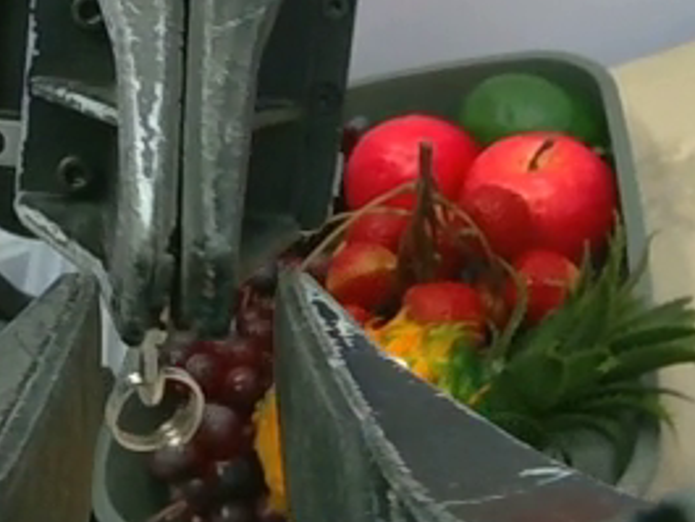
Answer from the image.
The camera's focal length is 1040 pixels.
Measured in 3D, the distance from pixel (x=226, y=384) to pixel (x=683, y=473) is 20.3 centimetres.
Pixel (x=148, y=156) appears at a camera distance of 12.6 centimetres.
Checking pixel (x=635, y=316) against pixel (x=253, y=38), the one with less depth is pixel (x=253, y=38).
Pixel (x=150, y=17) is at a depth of 14.0 centimetres.
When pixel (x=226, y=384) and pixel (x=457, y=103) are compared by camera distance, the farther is pixel (x=457, y=103).
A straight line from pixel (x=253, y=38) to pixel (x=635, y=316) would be 32.6 centimetres long.
